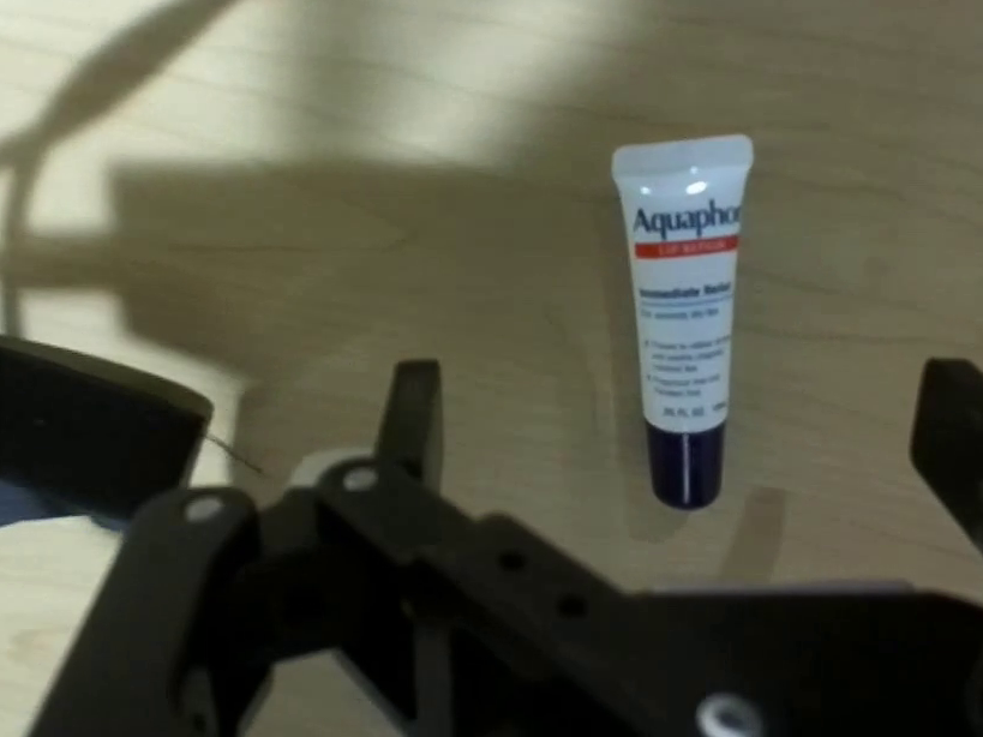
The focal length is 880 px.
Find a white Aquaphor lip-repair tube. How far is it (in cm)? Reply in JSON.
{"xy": [689, 306], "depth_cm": 18.7}
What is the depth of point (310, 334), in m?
0.21
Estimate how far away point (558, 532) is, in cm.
22.8
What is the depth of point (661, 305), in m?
0.19
